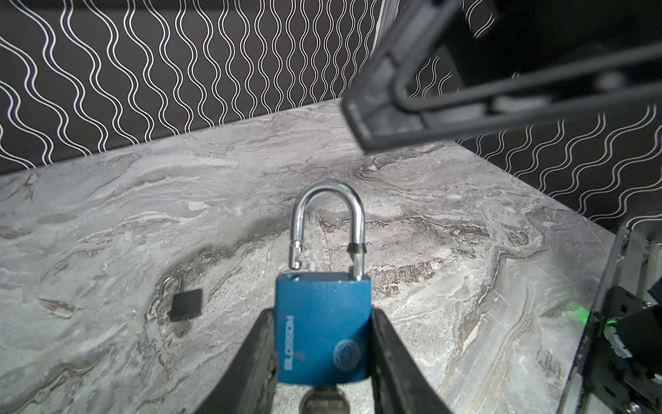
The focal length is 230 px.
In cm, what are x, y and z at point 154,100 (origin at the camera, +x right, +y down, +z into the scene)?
(-36.7, -18.6, 49.8)

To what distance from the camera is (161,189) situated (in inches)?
16.08

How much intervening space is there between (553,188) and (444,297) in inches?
17.82

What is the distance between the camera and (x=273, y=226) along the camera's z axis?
38.2 centimetres

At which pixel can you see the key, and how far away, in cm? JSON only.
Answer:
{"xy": [324, 401], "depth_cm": 8.4}

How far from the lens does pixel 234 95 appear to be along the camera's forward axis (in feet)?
1.953

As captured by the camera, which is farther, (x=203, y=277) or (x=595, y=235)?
(x=595, y=235)

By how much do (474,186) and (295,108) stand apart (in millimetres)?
529

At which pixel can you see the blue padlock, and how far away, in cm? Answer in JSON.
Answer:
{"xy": [322, 344], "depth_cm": 8.4}

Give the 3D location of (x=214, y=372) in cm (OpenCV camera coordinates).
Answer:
(-11.7, 17.7, 24.5)

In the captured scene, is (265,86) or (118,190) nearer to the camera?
(118,190)

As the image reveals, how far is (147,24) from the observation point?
0.431 meters

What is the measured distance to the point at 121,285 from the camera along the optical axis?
292 millimetres

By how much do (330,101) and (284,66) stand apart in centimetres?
17.1

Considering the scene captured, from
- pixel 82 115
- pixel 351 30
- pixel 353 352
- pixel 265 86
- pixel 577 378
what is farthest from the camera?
pixel 351 30

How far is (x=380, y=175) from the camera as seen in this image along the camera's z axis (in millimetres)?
506

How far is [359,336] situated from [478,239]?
0.418 meters

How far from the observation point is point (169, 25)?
450mm

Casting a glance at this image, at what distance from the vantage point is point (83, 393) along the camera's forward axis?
0.223m
